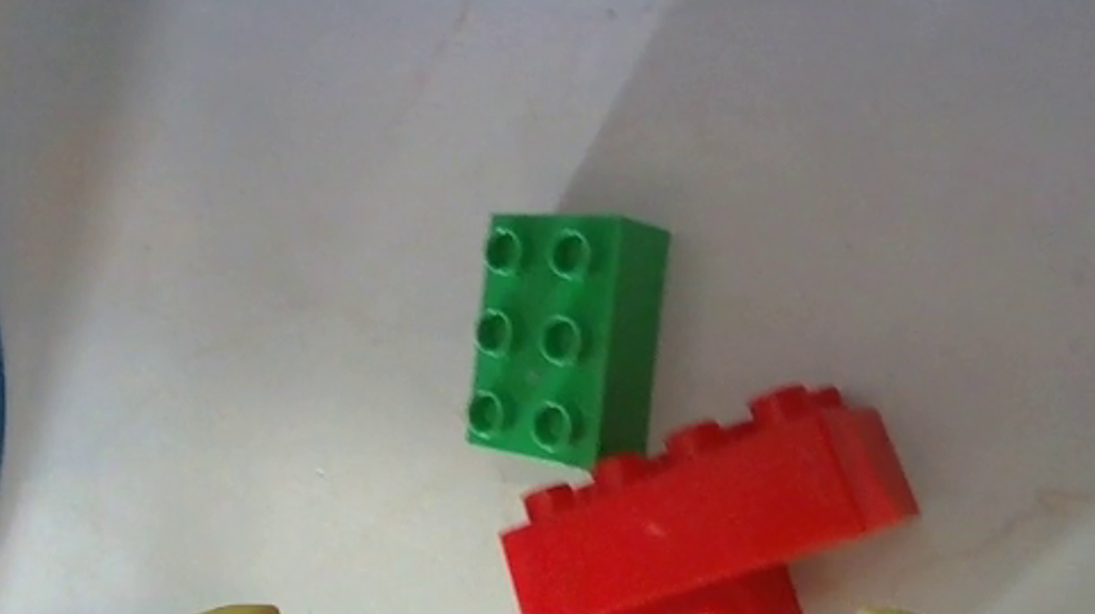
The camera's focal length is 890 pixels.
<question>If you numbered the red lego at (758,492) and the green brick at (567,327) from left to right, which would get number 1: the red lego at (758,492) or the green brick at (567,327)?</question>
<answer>the green brick</answer>
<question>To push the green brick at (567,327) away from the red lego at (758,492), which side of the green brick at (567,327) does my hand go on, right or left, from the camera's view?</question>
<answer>right</answer>
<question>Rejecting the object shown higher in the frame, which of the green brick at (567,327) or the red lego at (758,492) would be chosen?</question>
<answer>the red lego</answer>
